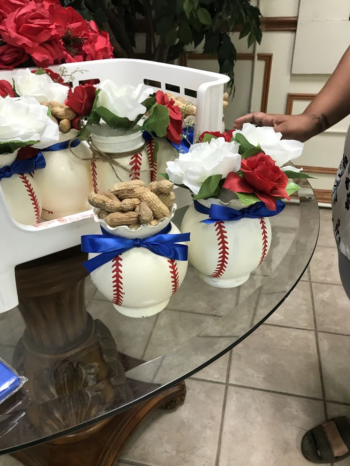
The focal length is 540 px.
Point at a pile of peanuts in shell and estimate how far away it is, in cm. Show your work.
Pixel: (135, 203)
Edge pixels: (91, 205), (174, 198)
Size in pixels = √((174 - 91)² + (205 - 198)²) = 83 px
Actual size ≈ 10.3 cm
Distance = focal length · actual size / size in pixels = 540 · 10.3 / 83 = 67.0 cm
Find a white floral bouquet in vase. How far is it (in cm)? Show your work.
Pixel: (234, 199)
Edge pixels: (212, 284), (252, 125)
Size in pixels = √((252 - 212)² + (284 - 125)²) = 164 px
Actual size ≈ 21.9 cm
Distance = focal length · actual size / size in pixels = 540 · 21.9 / 164 = 72.1 cm
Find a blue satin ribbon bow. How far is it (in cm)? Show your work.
Pixel: (126, 244)
Edge pixels: (81, 250), (189, 240)
Size in pixels = √((189 - 81)² + (250 - 240)²) = 108 px
Actual size ≈ 13.5 cm
Distance = focal length · actual size / size in pixels = 540 · 13.5 / 108 = 67.5 cm
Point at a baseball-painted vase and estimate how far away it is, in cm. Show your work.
Pixel: (139, 273)
Edge pixels: (130, 316), (174, 204)
Size in pixels = √((174 - 130)² + (316 - 204)²) = 120 px
Actual size ≈ 15.3 cm
Distance = focal length · actual size / size in pixels = 540 · 15.3 / 120 = 68.8 cm
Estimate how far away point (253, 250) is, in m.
0.744
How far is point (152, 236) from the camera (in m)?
0.684
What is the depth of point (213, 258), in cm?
73.7
